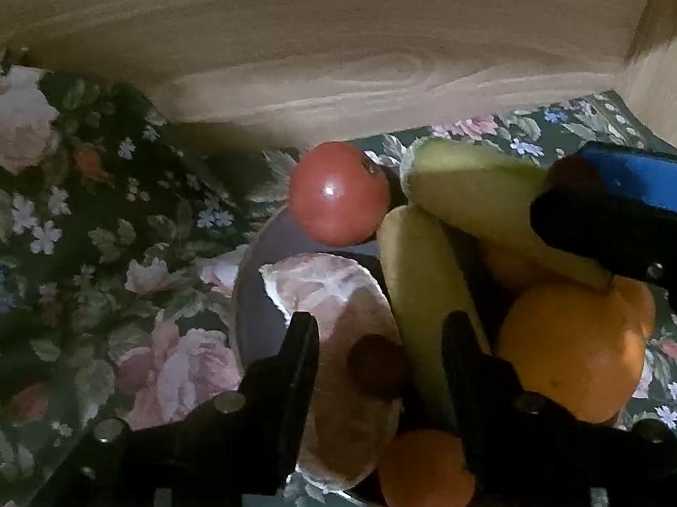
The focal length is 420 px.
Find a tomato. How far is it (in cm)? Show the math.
Position in the image: (339, 193)
Endpoints: (294, 170), (382, 221)
Apparent size = √((382 - 294)² + (221 - 170)²) = 102 px
Physical size ≈ 4.7 cm
Distance from the camera = focal length · physical size / apparent size = 420 · 4.7 / 102 = 19.4 cm
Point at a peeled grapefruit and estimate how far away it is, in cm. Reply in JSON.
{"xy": [341, 323], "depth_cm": 16.0}
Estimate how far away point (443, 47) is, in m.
0.290
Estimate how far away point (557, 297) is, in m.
0.144
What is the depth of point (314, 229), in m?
0.190
